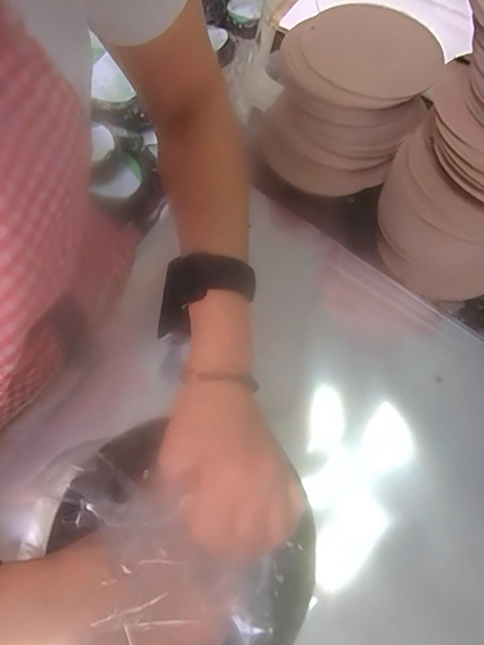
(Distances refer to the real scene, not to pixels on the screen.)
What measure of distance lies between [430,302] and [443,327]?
3.5 cm

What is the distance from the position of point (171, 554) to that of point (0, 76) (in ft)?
0.88

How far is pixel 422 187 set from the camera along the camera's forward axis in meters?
0.40

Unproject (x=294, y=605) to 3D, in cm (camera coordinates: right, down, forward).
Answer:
(3.4, 18.3, 30.0)

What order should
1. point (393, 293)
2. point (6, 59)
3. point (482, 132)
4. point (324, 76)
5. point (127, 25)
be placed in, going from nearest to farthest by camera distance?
1. point (6, 59)
2. point (127, 25)
3. point (482, 132)
4. point (324, 76)
5. point (393, 293)

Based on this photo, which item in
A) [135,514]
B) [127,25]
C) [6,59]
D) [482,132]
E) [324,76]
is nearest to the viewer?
[6,59]

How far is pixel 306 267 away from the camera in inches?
19.63

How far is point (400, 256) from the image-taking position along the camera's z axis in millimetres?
476

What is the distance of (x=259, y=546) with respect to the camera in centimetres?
26.8

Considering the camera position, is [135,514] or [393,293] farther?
[393,293]

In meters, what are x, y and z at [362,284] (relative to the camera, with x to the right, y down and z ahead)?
(0.127, -0.040, 0.483)

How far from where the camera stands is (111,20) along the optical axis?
0.801ft

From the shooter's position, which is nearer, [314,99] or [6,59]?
[6,59]

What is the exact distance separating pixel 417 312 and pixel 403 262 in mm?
54

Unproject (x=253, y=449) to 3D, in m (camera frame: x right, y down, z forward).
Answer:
(0.007, 0.077, 0.281)

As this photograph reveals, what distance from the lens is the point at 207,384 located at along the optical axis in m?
0.30

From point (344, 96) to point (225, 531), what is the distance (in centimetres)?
37.9

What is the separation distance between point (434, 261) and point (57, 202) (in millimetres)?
348

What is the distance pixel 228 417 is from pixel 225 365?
39 mm

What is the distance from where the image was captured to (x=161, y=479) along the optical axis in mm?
295

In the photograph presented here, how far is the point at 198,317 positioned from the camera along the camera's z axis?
0.32 meters

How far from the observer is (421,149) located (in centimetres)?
40.6

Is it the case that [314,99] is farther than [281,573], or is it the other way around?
[314,99]
